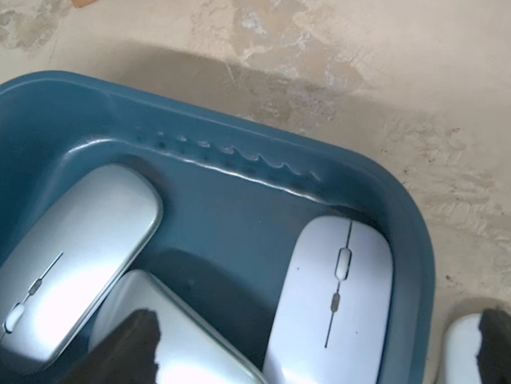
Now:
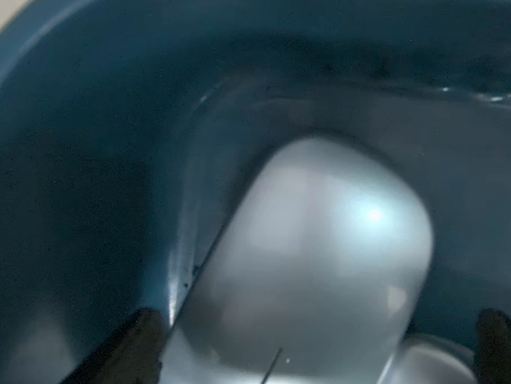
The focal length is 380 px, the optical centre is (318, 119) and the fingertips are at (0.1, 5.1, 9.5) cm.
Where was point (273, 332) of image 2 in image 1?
[61, 245]
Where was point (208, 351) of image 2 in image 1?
[27, 254]
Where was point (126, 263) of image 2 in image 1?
[6, 220]
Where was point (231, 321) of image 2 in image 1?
[42, 240]
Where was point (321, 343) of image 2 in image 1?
[79, 254]
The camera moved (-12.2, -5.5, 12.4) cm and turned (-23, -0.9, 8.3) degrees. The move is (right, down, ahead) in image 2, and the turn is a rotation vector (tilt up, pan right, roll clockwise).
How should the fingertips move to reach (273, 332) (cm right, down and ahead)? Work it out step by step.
Same point in image 1: (61, 245)
Lens distortion: small
With the camera's turn undone = (61, 245) rotated by (23, 0.9, -8.3) degrees = (94, 121)
Parallax in y = 121 - 332 = -211 px
Pixels from centre = 121 - 119 = 2 px
Depth = (focal length * move down - pixels from centre * move ahead) / parallax = (380 * (-5.5) - 2 * 12.4) / (-211) = (-2090 - 24.8) / (-211) = -2114.8 / (-211) = 10.0 cm
Right of the camera ≈ -1.2 cm
Down from the camera ≈ 5.2 cm
Offset = (right, down, depth) - fingertips = (-1.2, 5.2, 10.0) - (0.1, 5.1, 9.5) = (-1.3, 0.1, 0.5) cm
Would the fingertips close on that exact spot? yes
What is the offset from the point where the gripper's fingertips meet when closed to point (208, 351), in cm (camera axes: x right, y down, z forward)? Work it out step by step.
Same point in image 1: (27, 254)
Lens distortion: small
With the camera's turn undone = (27, 254) rotated by (23, 0.9, -8.3) degrees = (67, 132)
Parallax in y = 132 - 351 = -219 px
Pixels from centre = 132 - 119 = 13 px
Depth = (focal length * move down - pixels from centre * move ahead) / parallax = (380 * (-5.5) - 13 * 12.4) / (-219) = (-2090 - 161.2) / (-219) = -2251.2 / (-219) = 10.3 cm
Right of the camera ≈ -3.0 cm
Down from the camera ≈ 5.9 cm
Offset = (right, down, depth) - fingertips = (-3.0, 5.9, 10.3) - (0.1, 5.1, 9.5) = (-3.1, 0.8, 0.8) cm
Would the fingertips close on that exact spot? maybe
